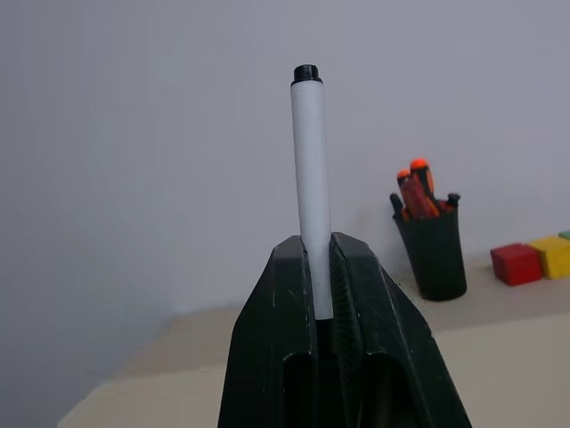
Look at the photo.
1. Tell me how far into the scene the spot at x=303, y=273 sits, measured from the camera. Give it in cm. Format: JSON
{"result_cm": 7.5}
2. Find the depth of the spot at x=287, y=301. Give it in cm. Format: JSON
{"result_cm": 6.7}
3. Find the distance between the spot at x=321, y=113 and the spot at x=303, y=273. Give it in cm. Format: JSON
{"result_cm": 4.6}
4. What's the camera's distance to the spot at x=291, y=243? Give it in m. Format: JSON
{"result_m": 0.092}
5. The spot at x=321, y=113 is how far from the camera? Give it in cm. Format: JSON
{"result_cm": 9.6}
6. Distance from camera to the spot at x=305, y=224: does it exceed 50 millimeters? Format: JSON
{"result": true}
